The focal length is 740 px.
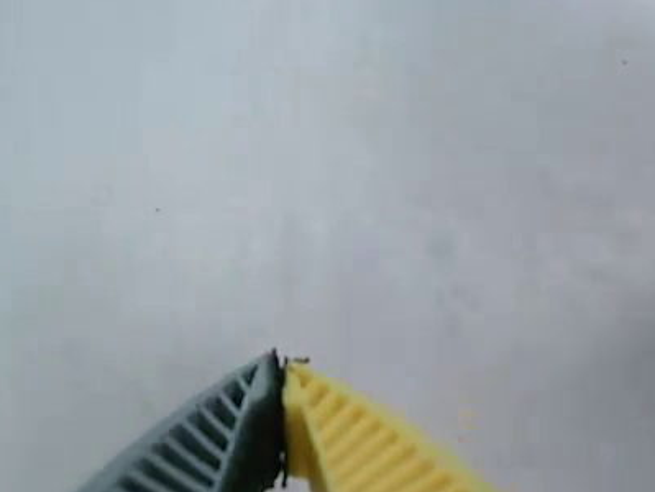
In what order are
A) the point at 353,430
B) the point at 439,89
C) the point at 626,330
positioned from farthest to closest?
the point at 439,89
the point at 626,330
the point at 353,430

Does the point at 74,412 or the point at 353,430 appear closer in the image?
the point at 353,430

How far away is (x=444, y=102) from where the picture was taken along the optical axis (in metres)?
0.233

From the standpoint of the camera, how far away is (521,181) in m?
0.212

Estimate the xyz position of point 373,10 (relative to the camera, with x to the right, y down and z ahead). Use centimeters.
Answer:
(1.6, -8.3, 26.0)

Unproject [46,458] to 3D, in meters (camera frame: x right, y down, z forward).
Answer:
(-0.075, 0.057, 0.199)

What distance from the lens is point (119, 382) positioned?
0.676 ft

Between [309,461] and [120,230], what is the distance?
14.1 centimetres

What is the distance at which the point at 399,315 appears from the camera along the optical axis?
0.199m

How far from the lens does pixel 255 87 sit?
25.4cm

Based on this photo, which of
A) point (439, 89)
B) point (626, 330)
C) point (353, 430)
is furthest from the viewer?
point (439, 89)

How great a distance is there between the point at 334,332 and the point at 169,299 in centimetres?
5.1

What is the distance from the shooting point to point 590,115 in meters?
0.218

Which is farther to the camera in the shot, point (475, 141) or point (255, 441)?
point (475, 141)

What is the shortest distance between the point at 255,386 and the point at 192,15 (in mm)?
198

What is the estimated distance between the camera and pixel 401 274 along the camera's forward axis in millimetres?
205

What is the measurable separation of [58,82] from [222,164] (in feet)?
0.274

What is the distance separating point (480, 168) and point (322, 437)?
0.128 metres

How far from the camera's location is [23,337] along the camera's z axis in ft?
0.725

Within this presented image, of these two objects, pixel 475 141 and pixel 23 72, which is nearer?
pixel 475 141

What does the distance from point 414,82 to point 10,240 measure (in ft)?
0.462

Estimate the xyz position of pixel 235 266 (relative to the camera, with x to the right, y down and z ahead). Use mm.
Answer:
(-27, 6, 218)

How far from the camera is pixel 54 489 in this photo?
194mm
